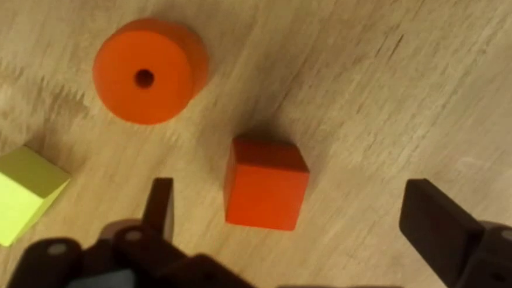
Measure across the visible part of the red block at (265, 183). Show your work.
Real span ~ 4.0 cm
Opposite edges: (260, 227), (271, 142)
Span in pixels = sqrt((271 - 260)**2 + (227 - 142)**2) = 86 px
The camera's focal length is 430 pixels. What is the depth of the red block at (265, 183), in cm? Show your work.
Distance from the camera = focal length * real span / span in pixels = 430 * 4.0 / 86 = 20.0 cm
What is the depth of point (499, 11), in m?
0.185
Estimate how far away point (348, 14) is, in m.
0.185
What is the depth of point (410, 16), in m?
0.185
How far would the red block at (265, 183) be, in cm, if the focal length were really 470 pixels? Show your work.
Distance from the camera = focal length * real span / span in pixels = 470 * 4.0 / 86 = 21.9 cm
